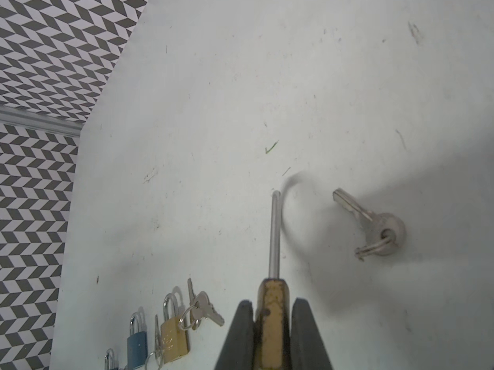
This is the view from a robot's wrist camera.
- If the gripper moved sideways into the blue padlock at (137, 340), which side of the gripper, right or left, would lead into the contact, as the camera sees it?
= left
- In which direction, right or left, would the blue padlock travel across the frame if it were taken away from the middle?
= left
